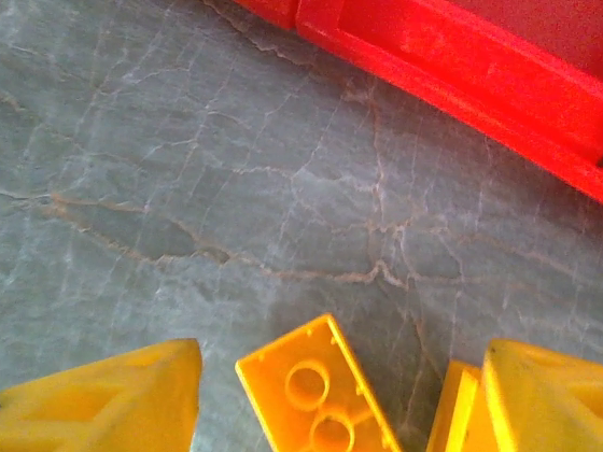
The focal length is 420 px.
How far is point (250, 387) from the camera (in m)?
0.123
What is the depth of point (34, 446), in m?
0.058
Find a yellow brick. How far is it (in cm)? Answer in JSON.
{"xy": [317, 404], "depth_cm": 12.3}
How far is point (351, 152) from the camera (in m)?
0.159
